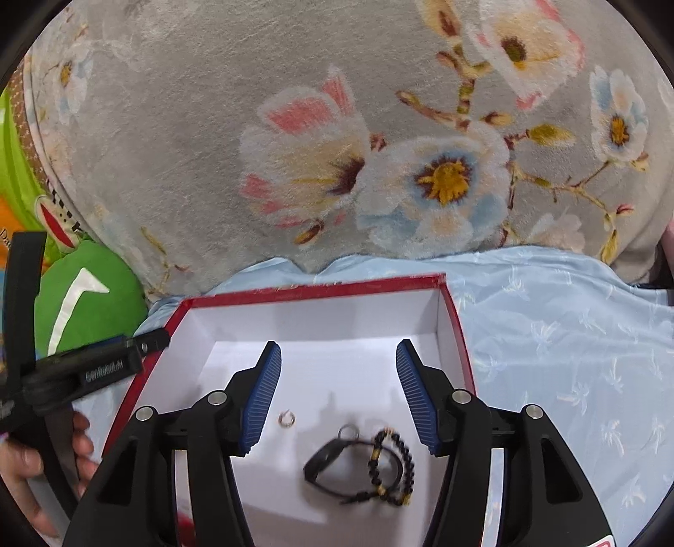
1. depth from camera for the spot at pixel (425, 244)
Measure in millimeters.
358
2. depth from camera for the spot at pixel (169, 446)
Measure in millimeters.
58
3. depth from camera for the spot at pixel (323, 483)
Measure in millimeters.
186
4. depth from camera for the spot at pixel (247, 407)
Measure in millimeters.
73
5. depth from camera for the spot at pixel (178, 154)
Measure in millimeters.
267
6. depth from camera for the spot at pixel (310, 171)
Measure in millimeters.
288
